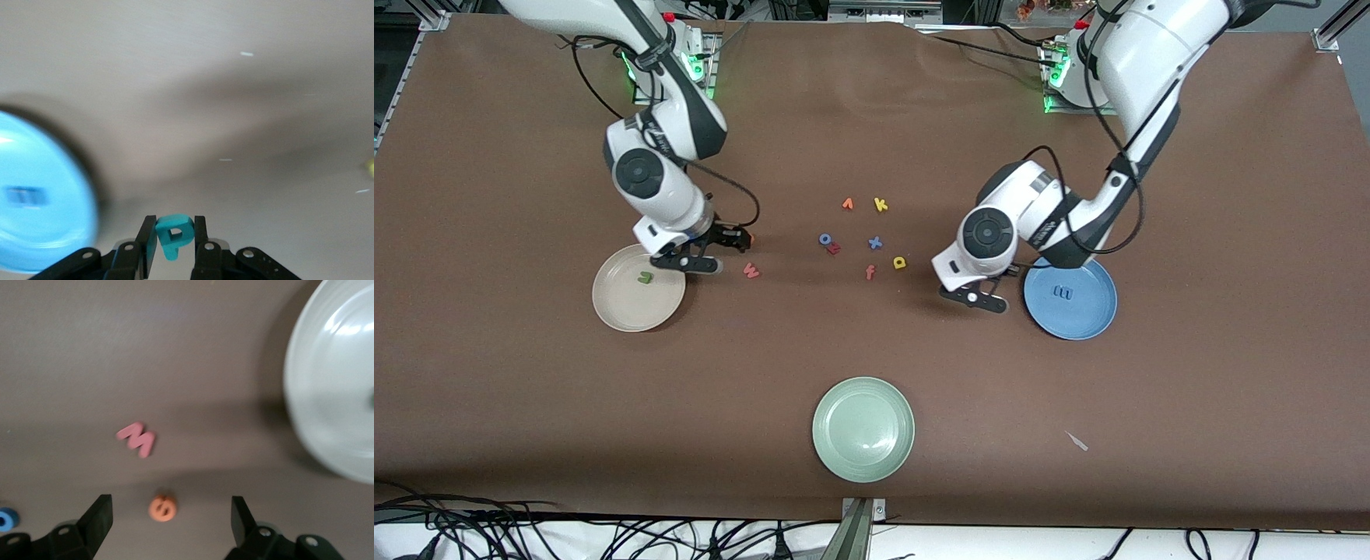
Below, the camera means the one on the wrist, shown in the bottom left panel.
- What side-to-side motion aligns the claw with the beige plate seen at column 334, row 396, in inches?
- 5.5 inches right, more or less.
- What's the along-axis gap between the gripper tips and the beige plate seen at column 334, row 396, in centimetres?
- 4.4 centimetres or so.
